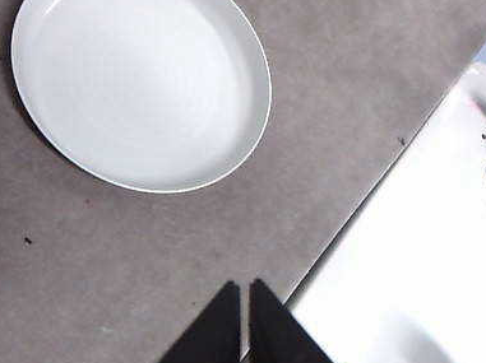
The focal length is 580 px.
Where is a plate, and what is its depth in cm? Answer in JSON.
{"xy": [140, 69], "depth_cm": 42.1}
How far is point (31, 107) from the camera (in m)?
0.371
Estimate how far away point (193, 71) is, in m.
0.440
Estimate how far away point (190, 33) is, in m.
0.449
